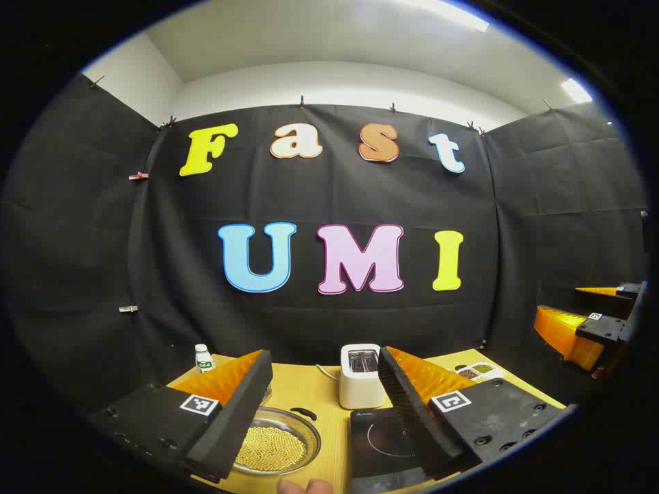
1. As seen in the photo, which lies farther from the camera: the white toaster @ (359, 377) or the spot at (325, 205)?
the spot at (325, 205)
